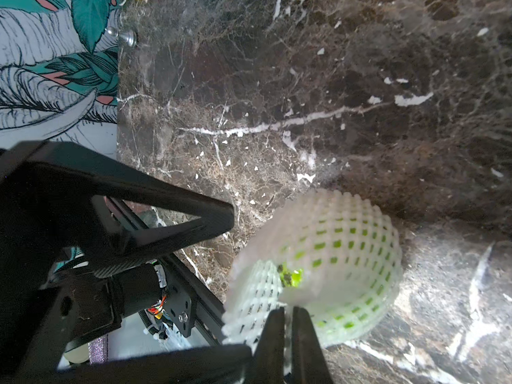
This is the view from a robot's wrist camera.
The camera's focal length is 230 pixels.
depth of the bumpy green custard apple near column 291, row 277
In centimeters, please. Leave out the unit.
11.1
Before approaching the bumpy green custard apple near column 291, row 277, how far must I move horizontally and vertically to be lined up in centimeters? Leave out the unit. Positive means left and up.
-0.2, +0.1
